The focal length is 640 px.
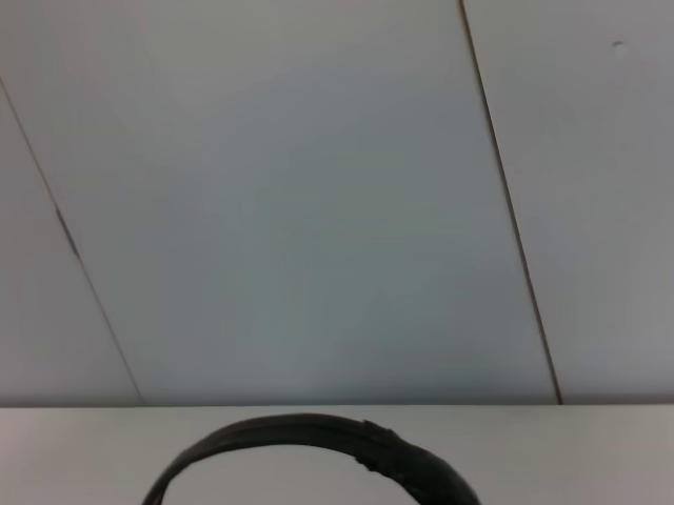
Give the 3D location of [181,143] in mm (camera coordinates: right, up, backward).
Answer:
(-124, 84, -488)

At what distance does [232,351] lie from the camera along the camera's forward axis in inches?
21.80

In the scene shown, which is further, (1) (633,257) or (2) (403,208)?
(2) (403,208)

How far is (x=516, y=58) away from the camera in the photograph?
35.9 centimetres

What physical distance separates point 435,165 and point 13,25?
1.193 ft

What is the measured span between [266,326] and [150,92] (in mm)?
204

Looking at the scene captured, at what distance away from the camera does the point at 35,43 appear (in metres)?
0.511

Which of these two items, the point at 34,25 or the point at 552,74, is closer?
the point at 552,74

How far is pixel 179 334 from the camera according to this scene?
0.574 m

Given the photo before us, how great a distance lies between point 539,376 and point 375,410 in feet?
0.417

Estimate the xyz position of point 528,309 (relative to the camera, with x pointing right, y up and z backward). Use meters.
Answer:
(0.120, -0.036, -0.416)

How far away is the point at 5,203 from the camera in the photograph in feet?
1.988

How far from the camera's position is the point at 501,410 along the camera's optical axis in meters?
0.438

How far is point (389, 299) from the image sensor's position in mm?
461

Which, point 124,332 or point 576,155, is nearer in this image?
point 576,155

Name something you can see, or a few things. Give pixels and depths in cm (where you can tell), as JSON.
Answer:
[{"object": "handle", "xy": [316, 442]}, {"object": "wall", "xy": [316, 209], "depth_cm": 45.8}]

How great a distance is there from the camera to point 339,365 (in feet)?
1.664

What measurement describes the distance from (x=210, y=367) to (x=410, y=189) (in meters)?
0.267
